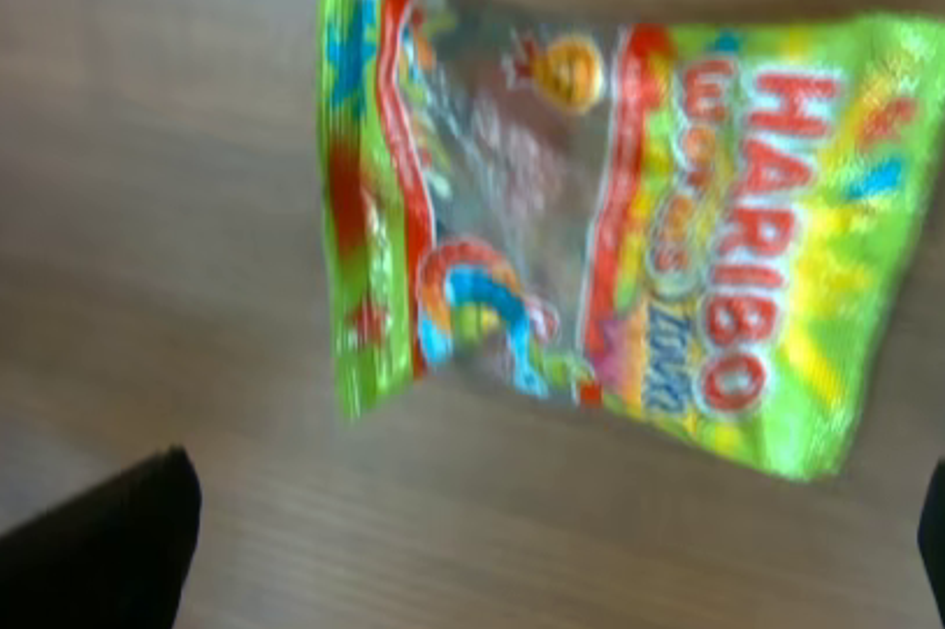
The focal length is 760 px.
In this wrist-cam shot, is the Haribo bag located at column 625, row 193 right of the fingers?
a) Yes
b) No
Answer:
a
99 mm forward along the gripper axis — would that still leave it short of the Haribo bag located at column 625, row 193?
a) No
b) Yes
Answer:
b
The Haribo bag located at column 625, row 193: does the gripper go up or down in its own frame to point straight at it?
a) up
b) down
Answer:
b
